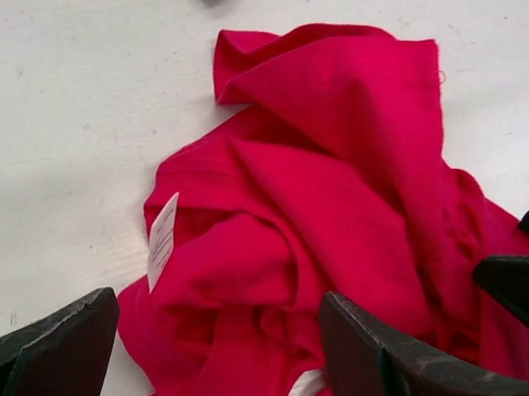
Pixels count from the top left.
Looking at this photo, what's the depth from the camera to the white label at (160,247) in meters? 0.191
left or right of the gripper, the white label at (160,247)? left
